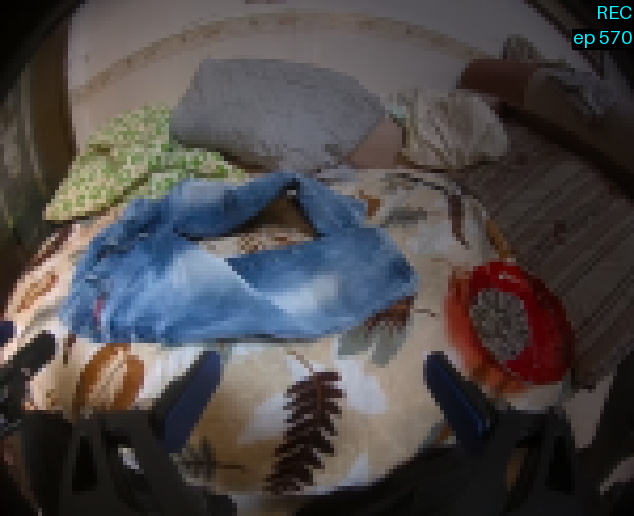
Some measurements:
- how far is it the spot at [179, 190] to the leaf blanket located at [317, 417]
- 17.2 inches
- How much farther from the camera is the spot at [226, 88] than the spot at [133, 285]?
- 9.1 inches
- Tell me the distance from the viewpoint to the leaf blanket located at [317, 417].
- 8.1 inches
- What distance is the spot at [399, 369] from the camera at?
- 9.4 inches
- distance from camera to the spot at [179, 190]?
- 15.1 inches
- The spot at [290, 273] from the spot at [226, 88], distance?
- 23.7 inches
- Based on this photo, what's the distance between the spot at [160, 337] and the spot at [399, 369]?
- 10.6 inches
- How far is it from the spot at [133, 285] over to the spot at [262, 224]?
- 9.8 inches
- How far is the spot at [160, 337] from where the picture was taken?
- 9.0 inches
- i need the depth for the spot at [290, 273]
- 12.9 inches
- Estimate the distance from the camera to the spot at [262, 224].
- 16.8 inches
